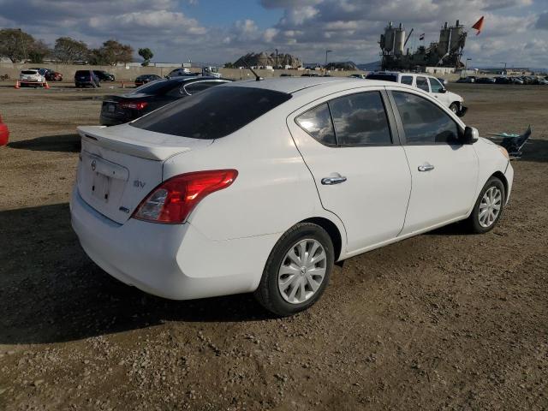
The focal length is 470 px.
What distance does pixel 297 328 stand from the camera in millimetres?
3293

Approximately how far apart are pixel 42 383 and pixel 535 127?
17.2 meters

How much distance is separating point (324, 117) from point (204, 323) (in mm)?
1720

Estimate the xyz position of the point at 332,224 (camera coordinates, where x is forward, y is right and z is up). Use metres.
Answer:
(3.43, 0.43, -0.14)

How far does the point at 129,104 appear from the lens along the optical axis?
9391 mm

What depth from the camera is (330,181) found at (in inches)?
130

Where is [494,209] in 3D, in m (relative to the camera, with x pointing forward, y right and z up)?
(5.21, 2.44, -0.04)

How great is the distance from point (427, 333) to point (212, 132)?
2.03 meters

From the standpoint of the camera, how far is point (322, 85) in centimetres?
366

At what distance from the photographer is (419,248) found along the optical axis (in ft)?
15.6

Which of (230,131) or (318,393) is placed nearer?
(318,393)

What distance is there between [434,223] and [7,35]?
87.5 metres

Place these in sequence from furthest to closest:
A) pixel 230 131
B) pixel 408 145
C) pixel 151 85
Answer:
pixel 151 85
pixel 408 145
pixel 230 131

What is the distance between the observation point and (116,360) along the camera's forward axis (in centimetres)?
288

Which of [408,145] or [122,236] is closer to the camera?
[122,236]

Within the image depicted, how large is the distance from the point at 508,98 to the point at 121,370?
1493 inches

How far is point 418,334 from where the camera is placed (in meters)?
3.25

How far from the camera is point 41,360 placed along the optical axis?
9.37 feet

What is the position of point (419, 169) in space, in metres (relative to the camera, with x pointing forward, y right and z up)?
(4.00, 1.23, 0.31)

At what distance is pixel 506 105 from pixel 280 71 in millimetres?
48288

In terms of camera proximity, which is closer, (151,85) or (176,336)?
(176,336)

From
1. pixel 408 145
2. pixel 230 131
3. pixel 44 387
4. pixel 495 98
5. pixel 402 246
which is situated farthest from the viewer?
pixel 495 98

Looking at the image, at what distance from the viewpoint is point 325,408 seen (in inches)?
99.7
